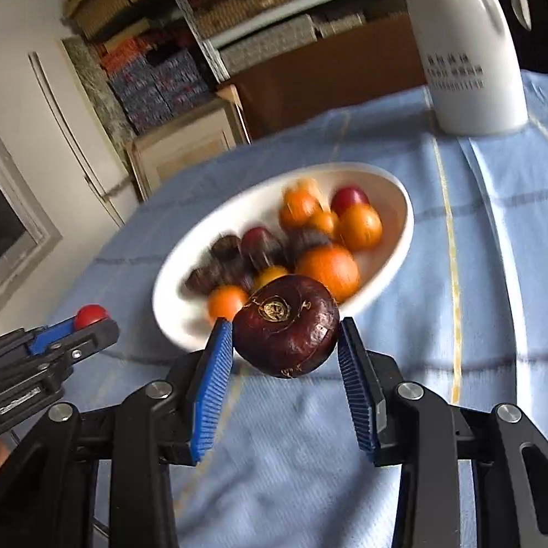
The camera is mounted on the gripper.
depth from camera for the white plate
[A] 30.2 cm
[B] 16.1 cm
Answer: A
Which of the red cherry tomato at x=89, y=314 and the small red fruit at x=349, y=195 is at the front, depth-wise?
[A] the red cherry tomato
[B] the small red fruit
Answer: A
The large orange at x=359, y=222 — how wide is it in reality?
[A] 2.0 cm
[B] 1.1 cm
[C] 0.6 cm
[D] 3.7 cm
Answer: D
